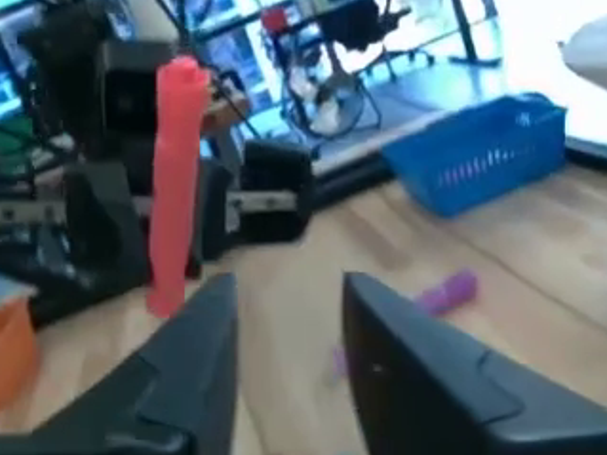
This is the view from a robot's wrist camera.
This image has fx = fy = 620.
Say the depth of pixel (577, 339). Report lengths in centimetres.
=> 38.3
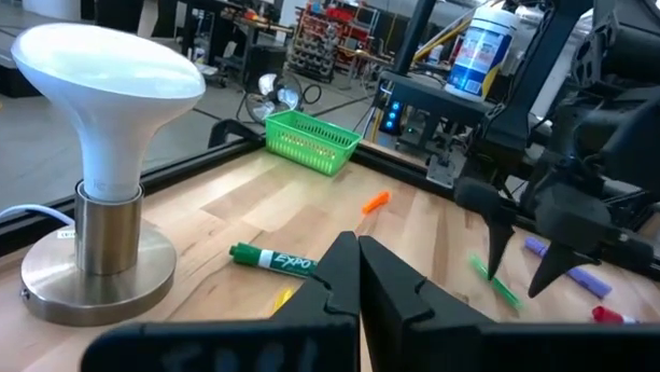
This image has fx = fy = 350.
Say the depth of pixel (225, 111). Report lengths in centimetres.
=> 343.2
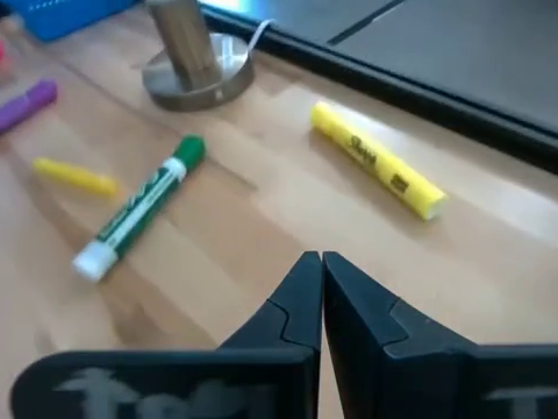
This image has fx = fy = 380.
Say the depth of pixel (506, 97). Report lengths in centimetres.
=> 160.9
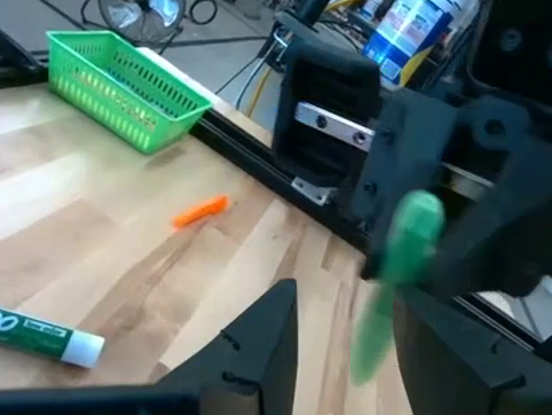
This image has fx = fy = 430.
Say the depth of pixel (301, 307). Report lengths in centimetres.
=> 41.3
